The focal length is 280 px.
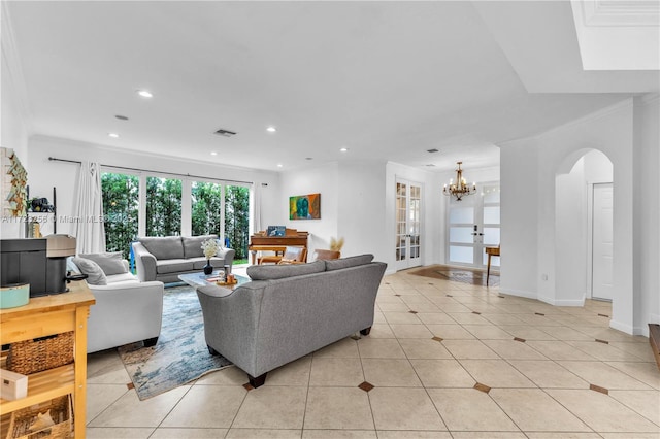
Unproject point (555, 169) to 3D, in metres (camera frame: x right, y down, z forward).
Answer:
(3.35, -0.74, 4.16)

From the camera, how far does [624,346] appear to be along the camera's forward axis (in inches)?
110

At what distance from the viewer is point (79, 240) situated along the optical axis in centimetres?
495

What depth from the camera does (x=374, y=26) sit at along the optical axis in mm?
2006

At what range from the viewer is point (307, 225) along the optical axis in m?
7.15

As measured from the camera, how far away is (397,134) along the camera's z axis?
14.8 feet

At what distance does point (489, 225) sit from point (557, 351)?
4.77 m

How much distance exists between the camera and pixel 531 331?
125 inches

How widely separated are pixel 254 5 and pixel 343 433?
2720mm

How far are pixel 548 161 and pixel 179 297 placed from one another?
237 inches

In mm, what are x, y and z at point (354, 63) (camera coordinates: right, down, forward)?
(214, -1378, 2471)

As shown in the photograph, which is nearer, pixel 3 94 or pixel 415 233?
pixel 3 94

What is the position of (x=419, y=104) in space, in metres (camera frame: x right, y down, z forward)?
(1.07, -1.37, 3.35)

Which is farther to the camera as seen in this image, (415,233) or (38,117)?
(415,233)

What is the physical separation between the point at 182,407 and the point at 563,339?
3633mm

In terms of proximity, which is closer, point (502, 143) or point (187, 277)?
point (187, 277)

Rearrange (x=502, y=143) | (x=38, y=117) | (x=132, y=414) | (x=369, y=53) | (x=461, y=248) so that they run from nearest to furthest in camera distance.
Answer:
(x=132, y=414) → (x=369, y=53) → (x=38, y=117) → (x=502, y=143) → (x=461, y=248)

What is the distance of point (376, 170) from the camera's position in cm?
645

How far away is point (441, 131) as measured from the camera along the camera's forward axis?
4.34 metres

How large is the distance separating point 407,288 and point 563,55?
401 centimetres

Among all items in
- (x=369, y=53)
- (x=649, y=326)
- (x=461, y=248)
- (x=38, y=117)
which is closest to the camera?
(x=369, y=53)

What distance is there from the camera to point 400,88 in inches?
115

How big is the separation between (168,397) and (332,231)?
4.86m
